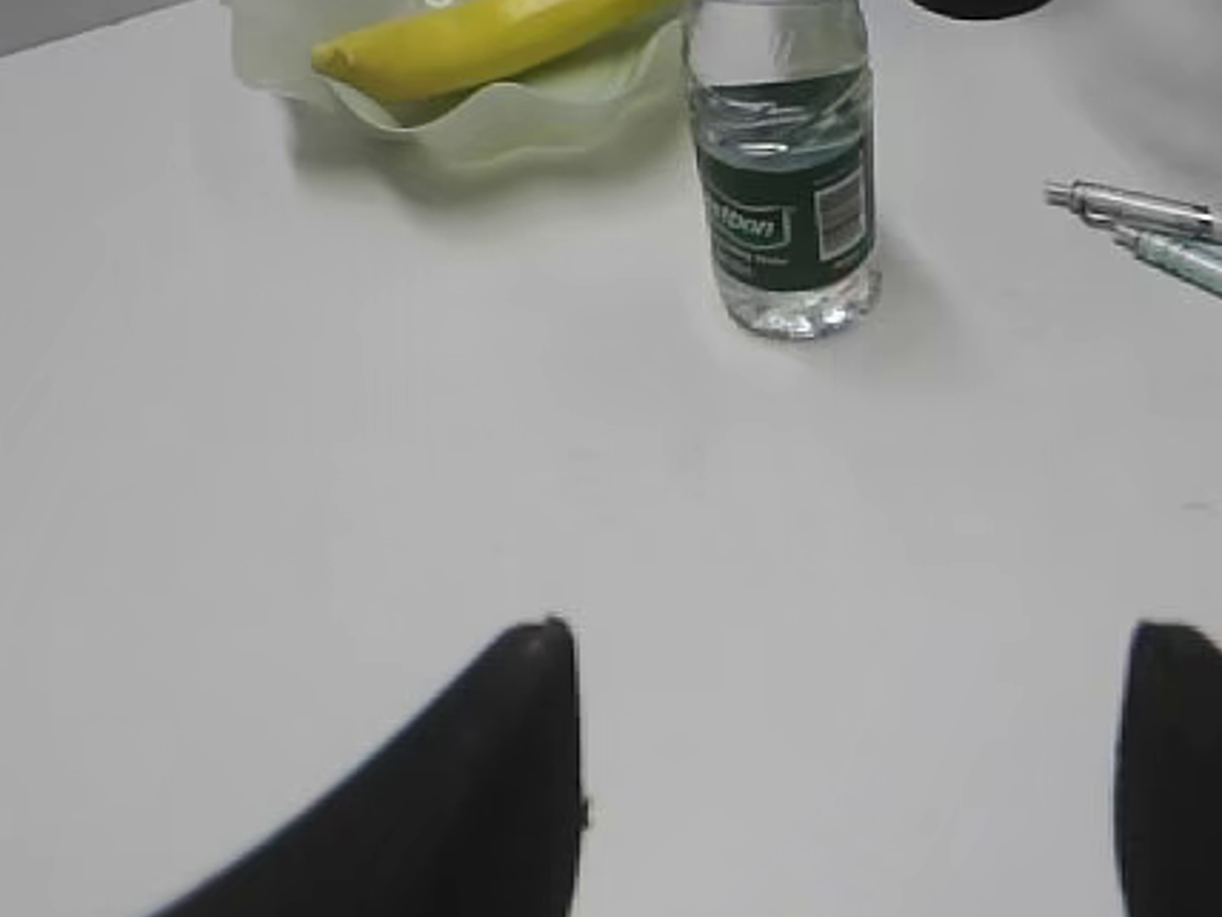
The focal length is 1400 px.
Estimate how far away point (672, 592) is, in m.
0.426
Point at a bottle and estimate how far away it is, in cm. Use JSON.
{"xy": [778, 61], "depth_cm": 41.8}
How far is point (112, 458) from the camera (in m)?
0.479
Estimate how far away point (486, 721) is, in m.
0.097
